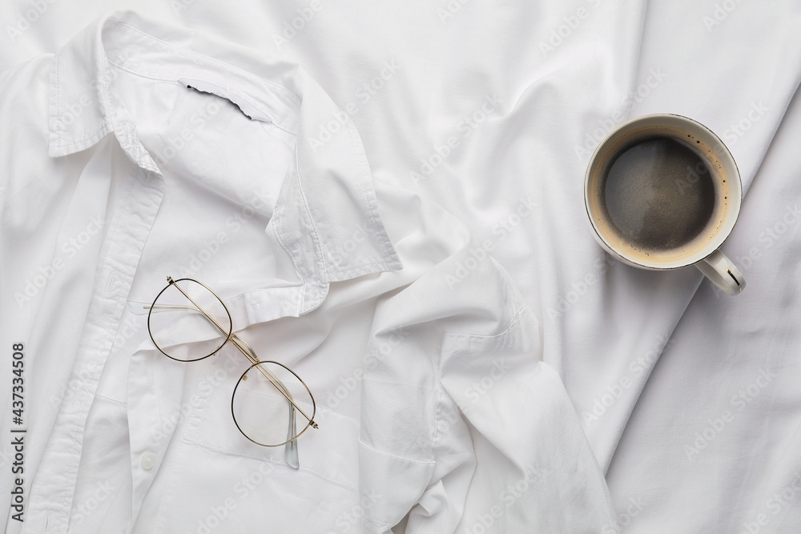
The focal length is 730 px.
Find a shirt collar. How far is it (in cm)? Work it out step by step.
Location: (263, 93)
Edge pixels: (73, 38), (402, 266)
Apparent size = √((402 − 73)² + (266 − 38)²) = 400 px
Real size ≈ 25.3 cm
Distance = focal length × real size ÷ apparent size = 730 × 25.3 ÷ 400 = 46.2 cm
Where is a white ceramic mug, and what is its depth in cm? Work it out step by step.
Location: (720, 210)
Edge pixels: (617, 126), (739, 291)
Apparent size = √((739 − 617)² + (291 − 126)²) = 205 px
Real size ≈ 12.4 cm
Distance = focal length × real size ÷ apparent size = 730 × 12.4 ÷ 205 = 44.2 cm
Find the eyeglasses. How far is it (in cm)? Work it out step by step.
Location: (259, 382)
Edge pixels: (161, 291), (299, 435)
Apparent size = √((299 − 161)² + (435 − 291)²) = 199 px
Real size ≈ 12.9 cm
Distance = focal length × real size ÷ apparent size = 730 × 12.9 ÷ 199 = 47.3 cm
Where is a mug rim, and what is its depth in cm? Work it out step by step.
Location: (693, 257)
Edge pixels: (609, 132), (710, 254)
Apparent size = √((710 − 609)² + (254 − 132)²) = 158 px
Real size ≈ 9.3 cm
Distance = focal length × real size ÷ apparent size = 730 × 9.3 ÷ 158 = 43.0 cm
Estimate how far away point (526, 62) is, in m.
0.50
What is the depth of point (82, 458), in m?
0.47
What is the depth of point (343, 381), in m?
0.48
